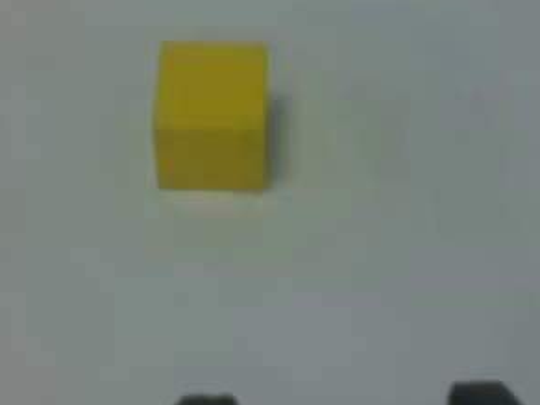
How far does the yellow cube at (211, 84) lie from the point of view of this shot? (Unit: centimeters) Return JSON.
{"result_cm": 40.1}

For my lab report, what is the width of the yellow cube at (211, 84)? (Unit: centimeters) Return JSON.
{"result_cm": 3.9}

